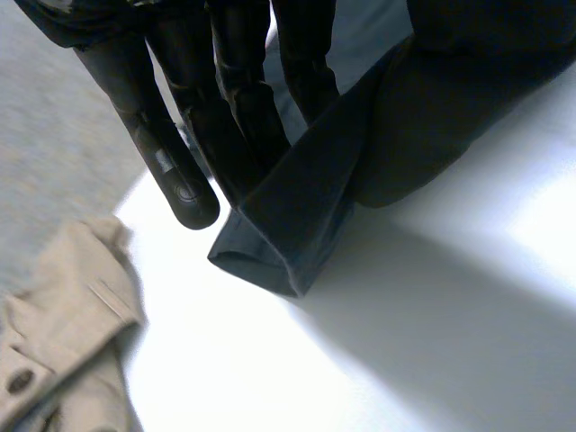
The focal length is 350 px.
**Question:** Now find how far point (61, 400) is from point (87, 140). [centimeters]
**Answer:** 49.4 centimeters

**Question:** I'd like to know how much farther point (57, 73) is than point (526, 252) from where the camera is. [centimeters]
**Answer:** 41.0 centimeters

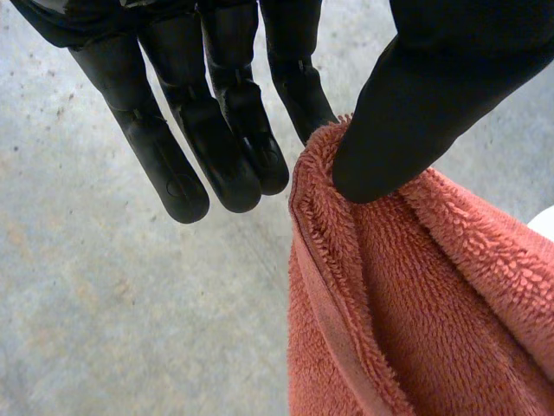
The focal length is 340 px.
**Question:** Now find how far point (96, 99) is from point (532, 108). [centimeters]
**Answer:** 107.8 centimeters

**Question:** I'd like to know how much farther point (532, 108) is than point (105, 173) from where the camera is. [centimeters]
**Answer:** 24.8 centimeters

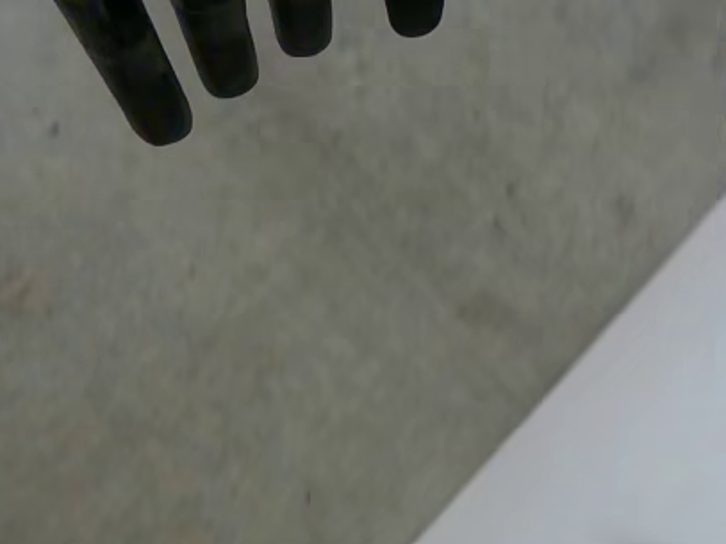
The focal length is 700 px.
**Question:** Now find how far point (211, 248) is from point (489, 273). [centimeters]
**Answer:** 26.2 centimeters

